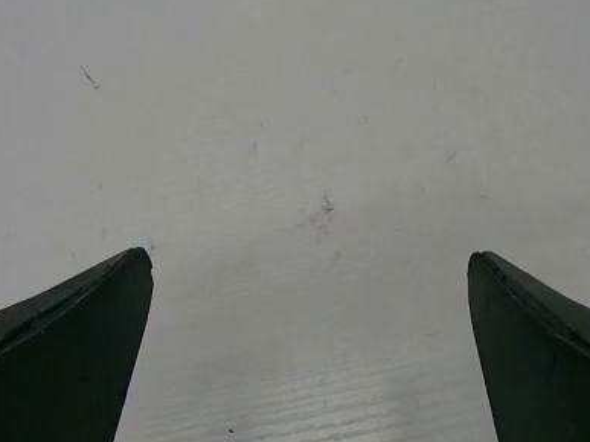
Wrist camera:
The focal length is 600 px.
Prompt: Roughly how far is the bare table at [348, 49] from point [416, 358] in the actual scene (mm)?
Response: 153mm.

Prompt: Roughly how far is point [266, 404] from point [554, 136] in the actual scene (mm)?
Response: 169mm.

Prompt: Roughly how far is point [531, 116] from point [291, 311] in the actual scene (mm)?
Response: 141mm.

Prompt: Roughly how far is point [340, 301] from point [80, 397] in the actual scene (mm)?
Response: 134mm.

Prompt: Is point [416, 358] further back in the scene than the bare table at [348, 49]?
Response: No.

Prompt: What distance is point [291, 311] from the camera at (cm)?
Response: 23.3cm.

